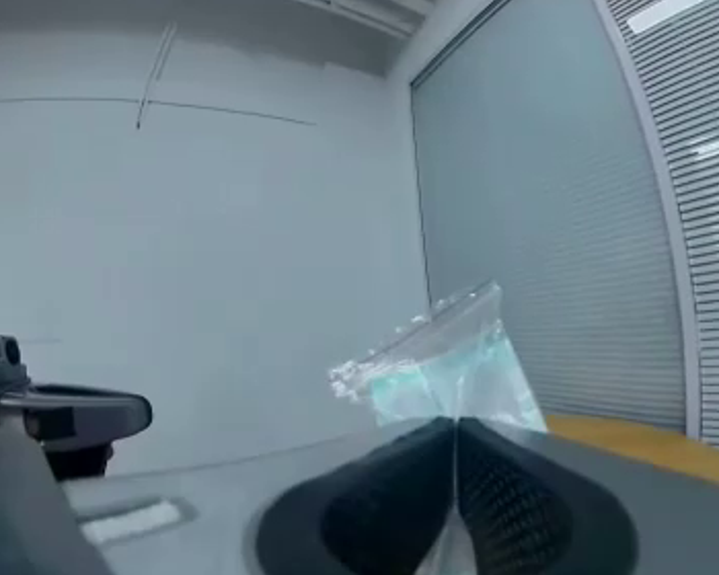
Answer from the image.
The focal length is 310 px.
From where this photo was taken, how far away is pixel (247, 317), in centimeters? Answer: 131.6 cm
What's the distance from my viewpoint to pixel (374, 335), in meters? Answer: 1.454 m
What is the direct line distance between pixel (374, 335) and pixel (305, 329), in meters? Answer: 0.315 m
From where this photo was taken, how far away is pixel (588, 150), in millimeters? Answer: 622 mm
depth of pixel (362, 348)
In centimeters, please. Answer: 143.5 cm
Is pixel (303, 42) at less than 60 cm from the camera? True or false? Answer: False
